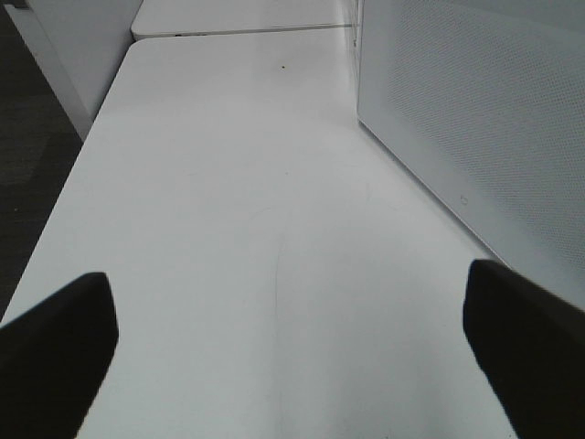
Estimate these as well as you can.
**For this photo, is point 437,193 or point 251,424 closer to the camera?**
point 251,424

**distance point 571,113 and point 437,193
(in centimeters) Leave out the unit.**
17.7

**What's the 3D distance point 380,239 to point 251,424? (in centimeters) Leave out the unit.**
19.3

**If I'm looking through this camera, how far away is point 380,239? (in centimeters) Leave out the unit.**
42.2

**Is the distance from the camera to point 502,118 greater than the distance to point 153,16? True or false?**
False

